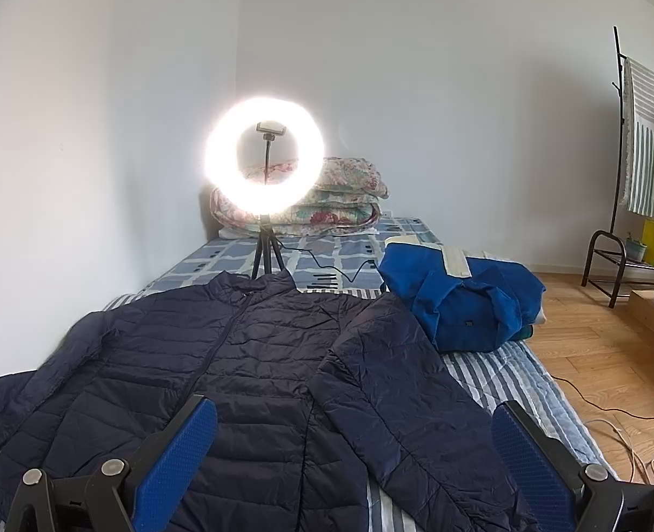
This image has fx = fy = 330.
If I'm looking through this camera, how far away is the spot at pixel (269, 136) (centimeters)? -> roughly 75 cm
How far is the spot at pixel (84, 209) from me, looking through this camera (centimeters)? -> roughly 65 cm
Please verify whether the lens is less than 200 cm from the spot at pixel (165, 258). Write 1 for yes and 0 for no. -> 1
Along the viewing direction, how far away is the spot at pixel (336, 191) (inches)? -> roughly 53 in
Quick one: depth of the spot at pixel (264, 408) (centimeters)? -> roughly 42 cm
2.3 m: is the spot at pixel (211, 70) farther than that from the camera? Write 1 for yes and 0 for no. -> 0
